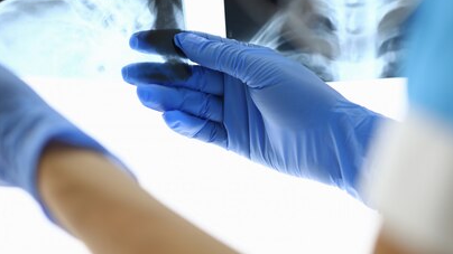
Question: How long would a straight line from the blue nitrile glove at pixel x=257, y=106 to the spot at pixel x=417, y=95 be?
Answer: Straight line: 350 mm.

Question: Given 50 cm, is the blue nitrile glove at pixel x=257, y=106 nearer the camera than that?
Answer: no

